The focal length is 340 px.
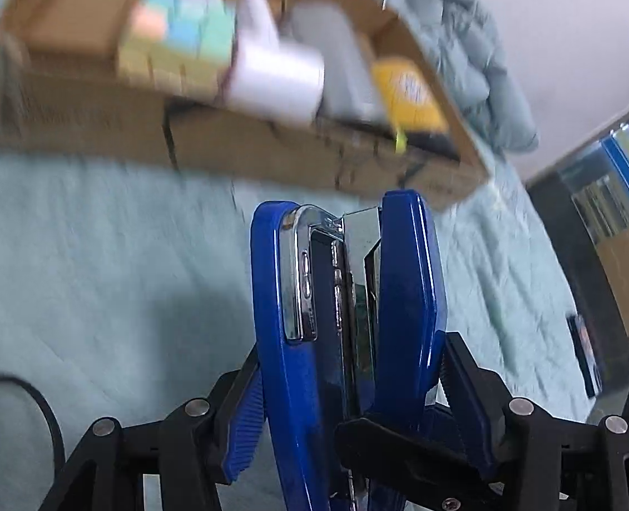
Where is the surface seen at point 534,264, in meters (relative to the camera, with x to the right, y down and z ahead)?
(0.381, 0.017, 0.509)

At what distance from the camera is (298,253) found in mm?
106

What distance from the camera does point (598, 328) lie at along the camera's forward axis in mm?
1850

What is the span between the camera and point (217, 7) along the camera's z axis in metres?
0.161

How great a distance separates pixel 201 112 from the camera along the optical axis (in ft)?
0.572

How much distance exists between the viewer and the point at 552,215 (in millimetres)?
2208

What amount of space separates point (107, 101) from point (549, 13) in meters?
1.624

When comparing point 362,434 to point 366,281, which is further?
point 366,281

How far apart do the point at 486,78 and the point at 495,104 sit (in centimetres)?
6.0

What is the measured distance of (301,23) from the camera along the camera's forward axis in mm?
254

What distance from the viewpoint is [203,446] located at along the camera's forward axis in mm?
70

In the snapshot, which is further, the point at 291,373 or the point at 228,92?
the point at 228,92

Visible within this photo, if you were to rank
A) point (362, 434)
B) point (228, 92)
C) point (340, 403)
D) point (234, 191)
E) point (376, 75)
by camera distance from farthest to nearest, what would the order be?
point (376, 75), point (234, 191), point (228, 92), point (340, 403), point (362, 434)

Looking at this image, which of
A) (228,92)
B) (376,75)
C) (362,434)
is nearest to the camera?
(362,434)

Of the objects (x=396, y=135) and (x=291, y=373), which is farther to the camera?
(x=396, y=135)

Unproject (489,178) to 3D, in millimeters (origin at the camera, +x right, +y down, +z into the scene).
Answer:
(184, -83, 324)

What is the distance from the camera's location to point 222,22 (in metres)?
0.159

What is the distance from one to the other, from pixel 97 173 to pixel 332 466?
8.06 inches

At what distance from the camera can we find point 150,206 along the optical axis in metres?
0.196

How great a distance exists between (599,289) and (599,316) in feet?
0.670

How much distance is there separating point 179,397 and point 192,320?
44 millimetres

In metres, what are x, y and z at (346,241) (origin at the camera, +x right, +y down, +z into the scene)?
(0.012, -0.005, 0.125)

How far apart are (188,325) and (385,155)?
18.3cm
